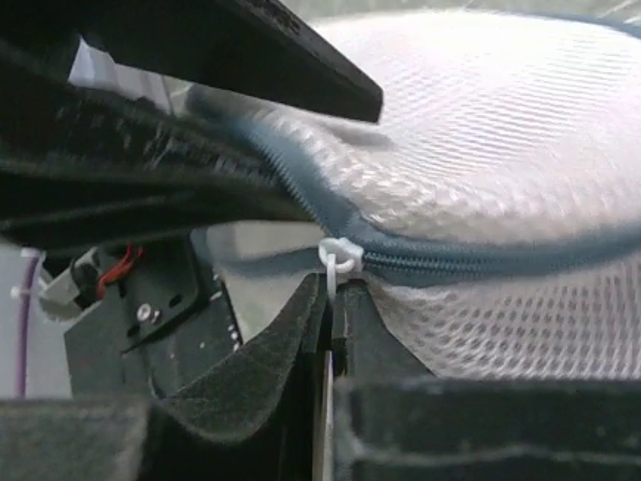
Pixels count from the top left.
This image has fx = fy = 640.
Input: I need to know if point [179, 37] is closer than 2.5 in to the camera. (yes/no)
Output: No.
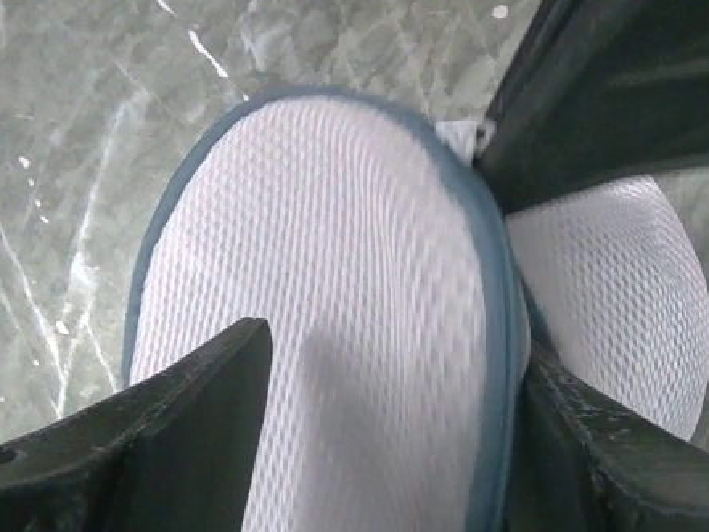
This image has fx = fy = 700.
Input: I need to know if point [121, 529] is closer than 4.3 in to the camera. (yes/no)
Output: Yes.
